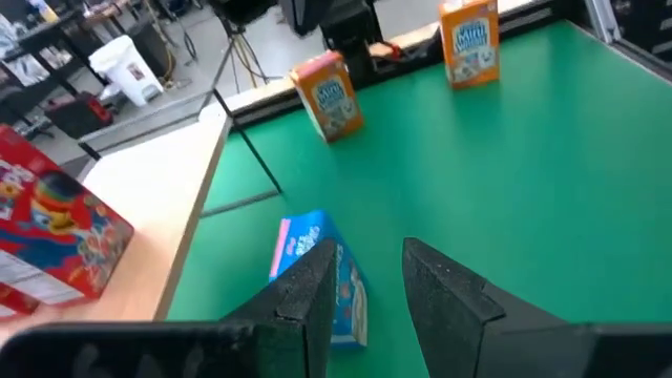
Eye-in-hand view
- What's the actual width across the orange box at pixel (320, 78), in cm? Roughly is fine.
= 8
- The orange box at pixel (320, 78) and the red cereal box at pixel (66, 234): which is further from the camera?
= orange box
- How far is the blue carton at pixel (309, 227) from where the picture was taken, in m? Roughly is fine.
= 0.27
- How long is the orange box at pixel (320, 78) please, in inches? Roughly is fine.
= 5
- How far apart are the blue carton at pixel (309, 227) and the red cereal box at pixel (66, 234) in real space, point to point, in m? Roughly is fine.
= 0.18
